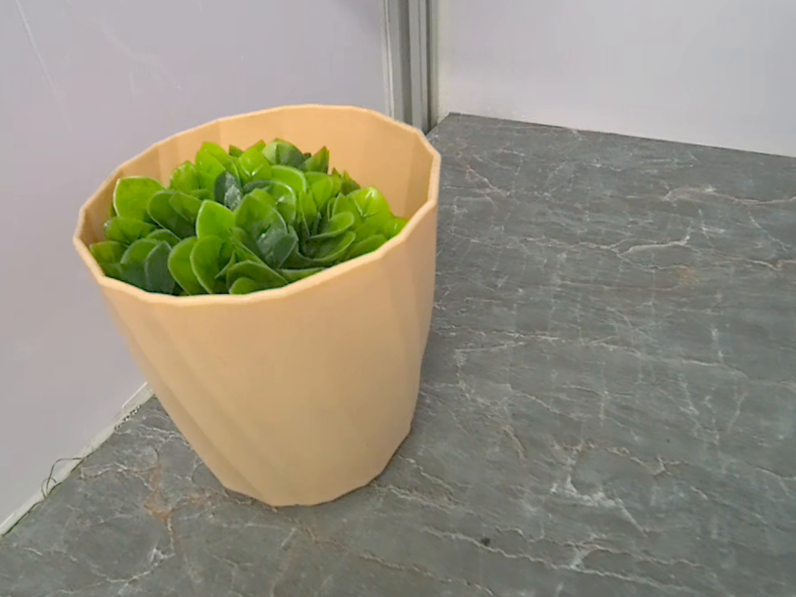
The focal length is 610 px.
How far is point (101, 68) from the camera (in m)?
0.312
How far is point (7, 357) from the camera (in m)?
0.302
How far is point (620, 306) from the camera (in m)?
0.337
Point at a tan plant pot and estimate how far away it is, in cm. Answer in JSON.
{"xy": [282, 376], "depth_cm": 20.2}
